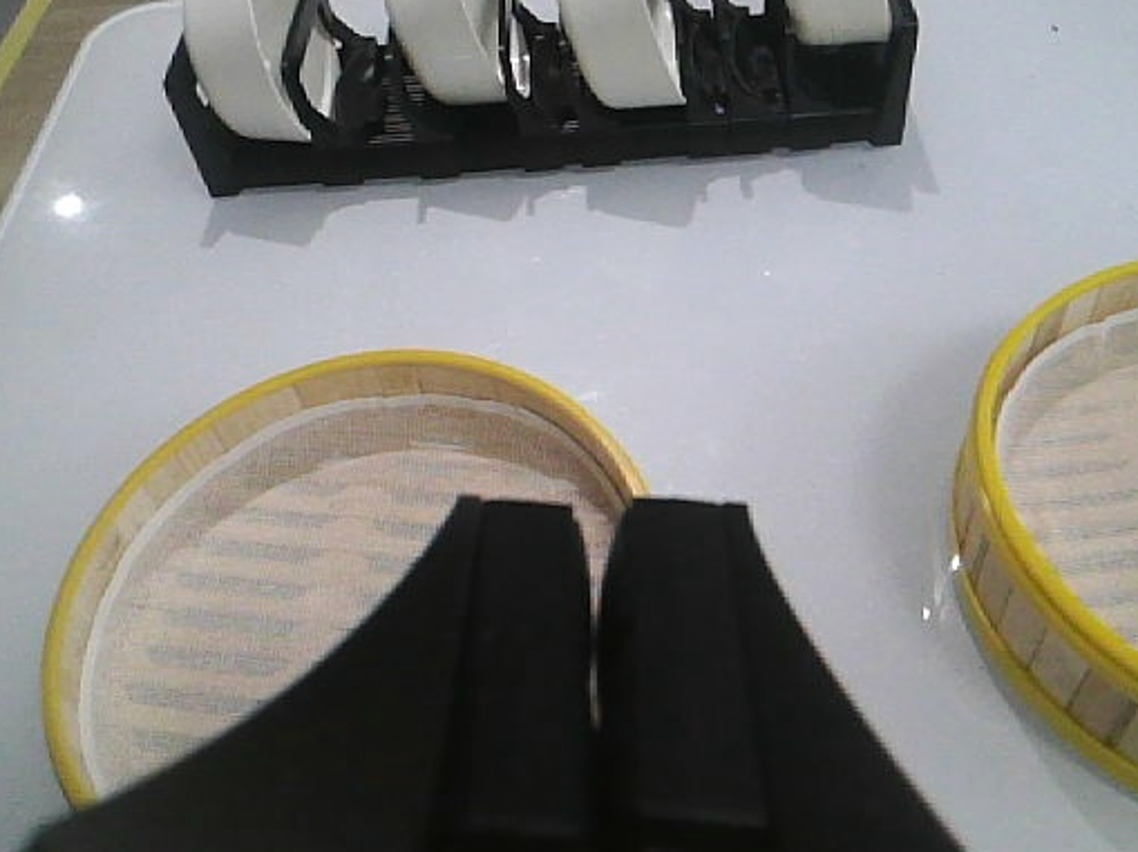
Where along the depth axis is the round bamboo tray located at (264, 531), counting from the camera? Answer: approximately 45.6 centimetres
